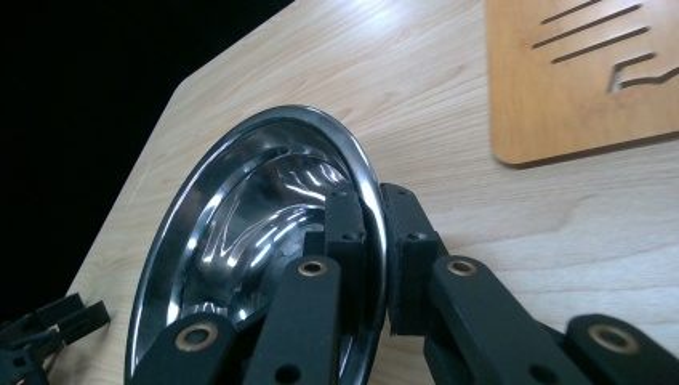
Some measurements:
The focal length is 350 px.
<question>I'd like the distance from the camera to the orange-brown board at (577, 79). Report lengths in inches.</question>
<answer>5.9 in</answer>
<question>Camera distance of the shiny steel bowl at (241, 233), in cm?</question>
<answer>18.8 cm</answer>
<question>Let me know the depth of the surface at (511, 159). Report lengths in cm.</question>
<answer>15.3 cm</answer>
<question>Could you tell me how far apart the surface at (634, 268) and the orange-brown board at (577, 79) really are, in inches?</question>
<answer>3.3 in</answer>
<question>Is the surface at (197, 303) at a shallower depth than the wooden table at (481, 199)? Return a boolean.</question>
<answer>false</answer>
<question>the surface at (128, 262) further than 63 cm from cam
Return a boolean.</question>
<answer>false</answer>
